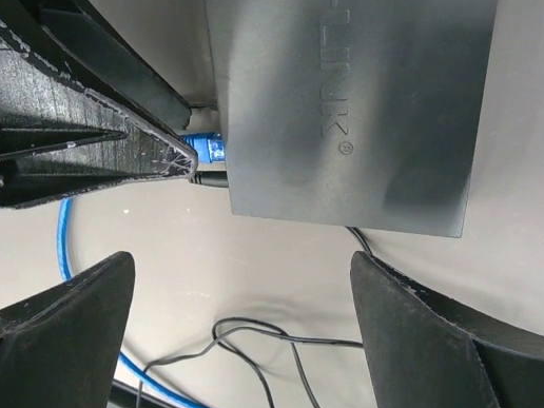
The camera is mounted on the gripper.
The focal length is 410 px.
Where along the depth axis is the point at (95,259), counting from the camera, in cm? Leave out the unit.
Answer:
30
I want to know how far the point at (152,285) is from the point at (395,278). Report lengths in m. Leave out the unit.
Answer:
0.21
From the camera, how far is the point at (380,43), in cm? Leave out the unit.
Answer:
14
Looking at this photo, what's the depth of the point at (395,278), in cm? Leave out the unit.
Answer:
12
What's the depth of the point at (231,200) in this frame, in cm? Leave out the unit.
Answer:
19
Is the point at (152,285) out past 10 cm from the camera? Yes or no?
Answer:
Yes
